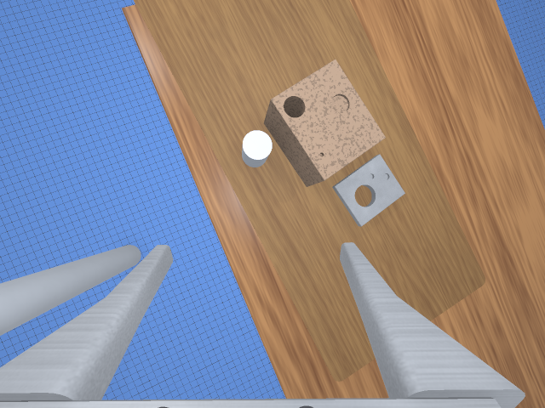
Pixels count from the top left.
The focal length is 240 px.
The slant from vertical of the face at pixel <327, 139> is 90 deg.
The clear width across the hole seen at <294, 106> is 2.5 centimetres.
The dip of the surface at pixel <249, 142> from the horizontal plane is 0 deg.
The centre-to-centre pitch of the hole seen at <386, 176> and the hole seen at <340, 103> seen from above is 12.5 centimetres.
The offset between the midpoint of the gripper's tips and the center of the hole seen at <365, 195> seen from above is 18.1 centimetres.
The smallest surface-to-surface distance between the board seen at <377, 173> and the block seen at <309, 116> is 2.1 centimetres.
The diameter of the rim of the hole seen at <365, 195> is 3.3 centimetres.
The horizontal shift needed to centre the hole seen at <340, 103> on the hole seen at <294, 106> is 5.6 centimetres.
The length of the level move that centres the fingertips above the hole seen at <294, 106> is 15.1 centimetres.
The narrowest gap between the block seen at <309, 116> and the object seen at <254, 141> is 1.9 centimetres.
